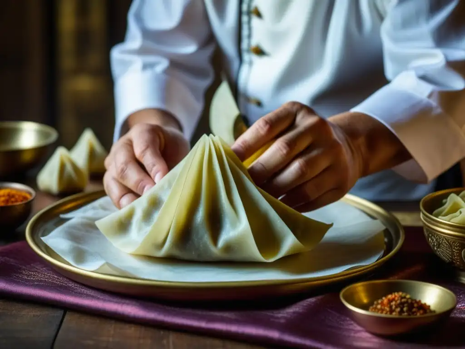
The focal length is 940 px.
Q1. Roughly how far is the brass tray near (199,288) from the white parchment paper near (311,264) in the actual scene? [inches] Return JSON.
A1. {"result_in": 5.5}

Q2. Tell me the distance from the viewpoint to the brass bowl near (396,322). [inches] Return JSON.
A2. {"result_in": 31.1}

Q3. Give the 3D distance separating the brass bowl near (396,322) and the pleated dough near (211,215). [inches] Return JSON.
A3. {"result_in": 9.3}

